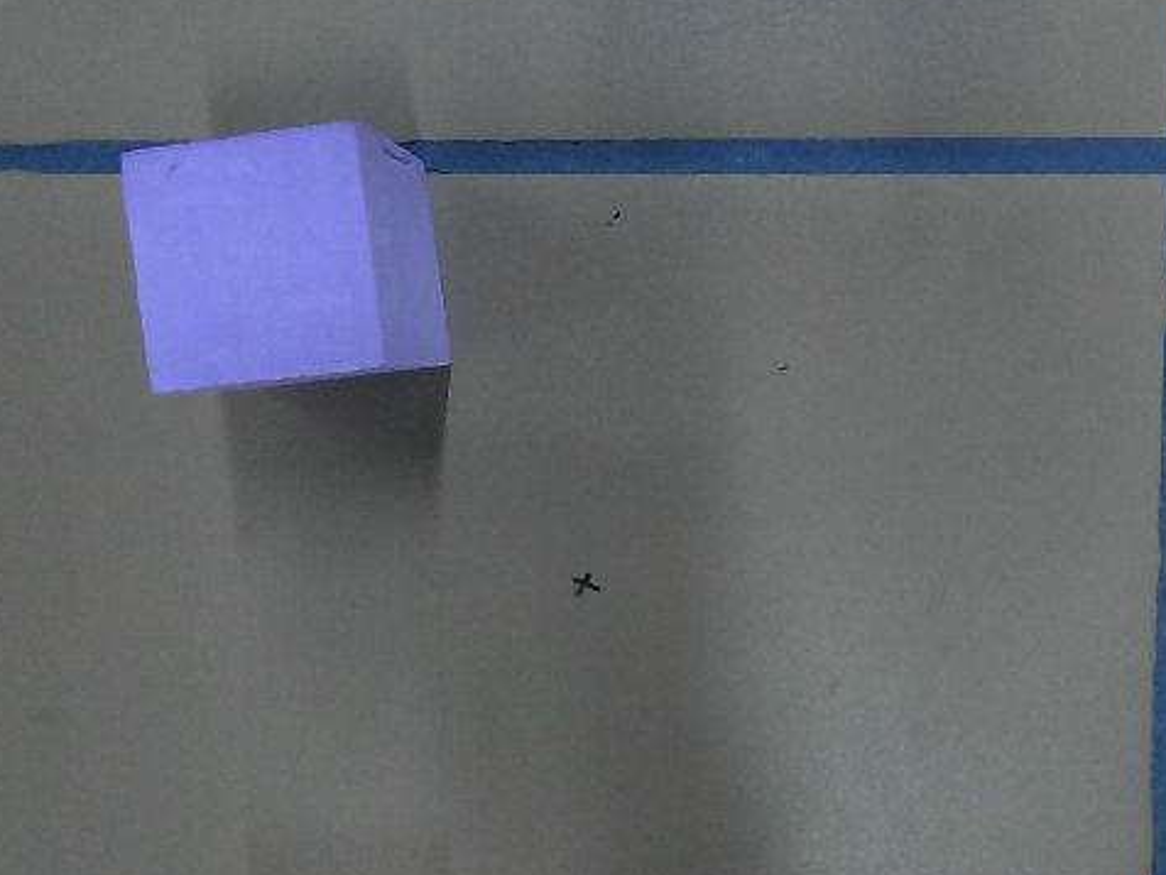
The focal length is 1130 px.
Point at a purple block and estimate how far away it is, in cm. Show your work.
Position in the image: (282, 243)
Endpoints: (137, 277), (431, 238)
Size in pixels = sqrt((431 - 137)^2 + (277 - 238)^2) = 297 px
Actual size ≈ 7.7 cm
Depth = focal length * actual size / size in pixels = 1130 * 7.7 / 297 = 29.3 cm
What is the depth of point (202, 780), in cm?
34.0
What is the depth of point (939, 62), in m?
0.314
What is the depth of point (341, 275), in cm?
27.1
